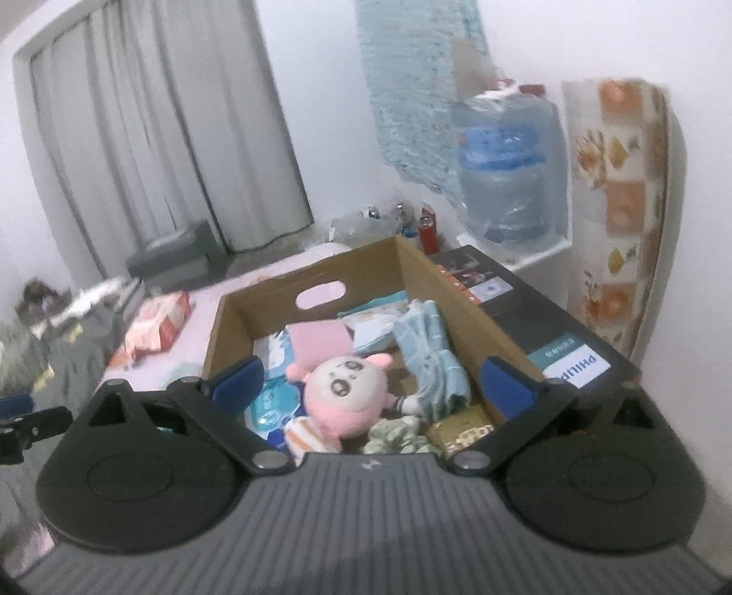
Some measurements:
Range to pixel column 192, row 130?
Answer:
2.05 metres
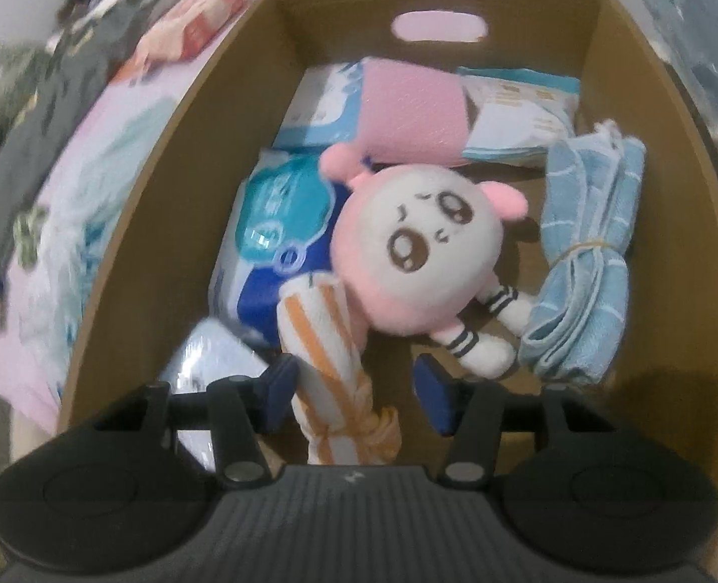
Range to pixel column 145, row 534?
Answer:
0.04 metres
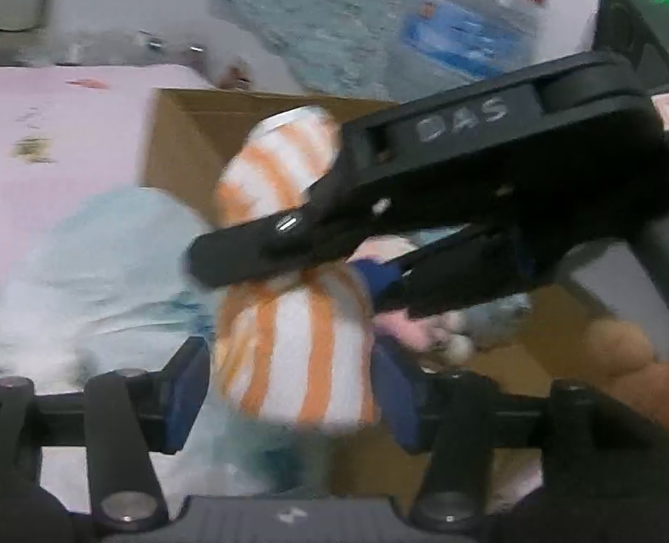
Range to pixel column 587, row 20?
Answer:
0.87 metres
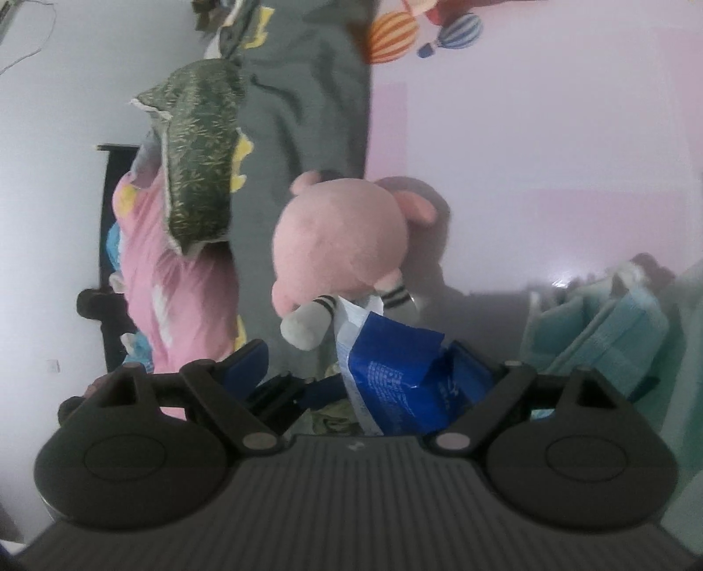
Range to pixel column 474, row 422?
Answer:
0.06 metres
